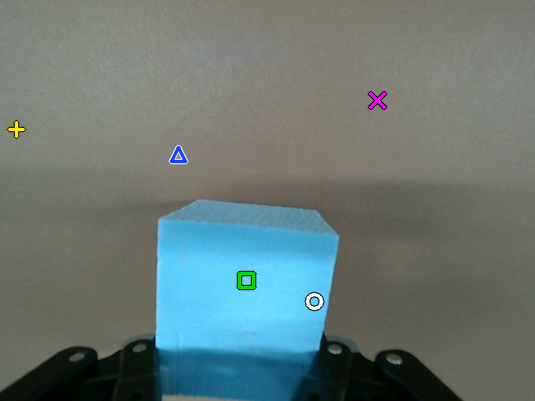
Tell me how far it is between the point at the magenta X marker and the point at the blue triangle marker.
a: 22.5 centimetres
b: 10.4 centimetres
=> b
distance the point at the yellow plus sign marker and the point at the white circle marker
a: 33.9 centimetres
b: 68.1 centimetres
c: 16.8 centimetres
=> c
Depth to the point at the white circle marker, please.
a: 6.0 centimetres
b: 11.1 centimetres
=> b
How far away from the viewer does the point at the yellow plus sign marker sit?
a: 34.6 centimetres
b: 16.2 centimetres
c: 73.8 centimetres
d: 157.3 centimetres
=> b
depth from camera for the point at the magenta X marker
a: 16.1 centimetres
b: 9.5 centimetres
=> a
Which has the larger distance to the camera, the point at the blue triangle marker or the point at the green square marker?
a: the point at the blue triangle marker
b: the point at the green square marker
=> a
